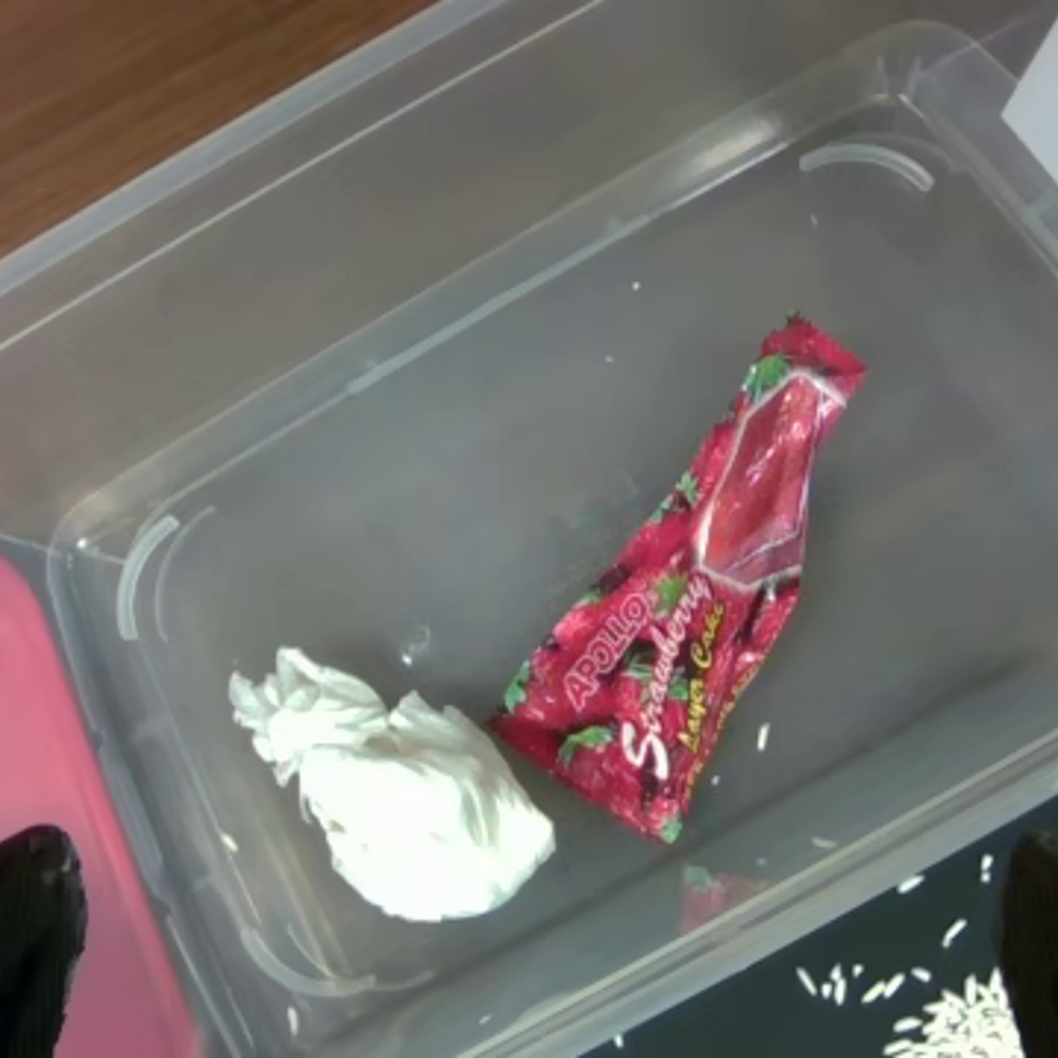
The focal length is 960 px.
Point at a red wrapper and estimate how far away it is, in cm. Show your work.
Pixel: (636, 677)
Edge pixels: (578, 789), (816, 326)
Apparent span = √((816 − 578)² + (789 − 326)²) = 521 px
Actual span ≈ 13.4 cm
Depth = focal length × actual span ÷ apparent span = 960 × 13.4 ÷ 521 = 24.7 cm
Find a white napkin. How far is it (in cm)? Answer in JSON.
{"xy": [439, 833], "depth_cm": 21.3}
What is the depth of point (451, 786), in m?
0.214
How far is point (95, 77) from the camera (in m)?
0.340
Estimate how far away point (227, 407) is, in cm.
28.1
